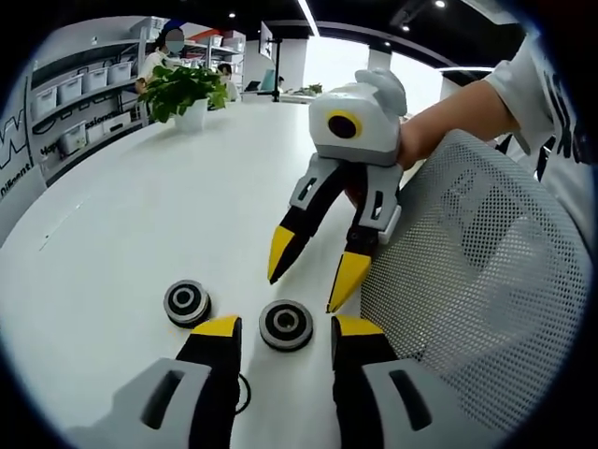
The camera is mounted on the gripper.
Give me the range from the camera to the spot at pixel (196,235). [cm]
22.2 cm

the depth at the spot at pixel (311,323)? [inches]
5.6 in

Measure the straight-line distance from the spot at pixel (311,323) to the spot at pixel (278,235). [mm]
78 mm

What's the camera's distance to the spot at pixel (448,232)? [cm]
14.9 cm

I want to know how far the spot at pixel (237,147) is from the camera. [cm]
47.2 cm

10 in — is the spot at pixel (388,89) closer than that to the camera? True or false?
true

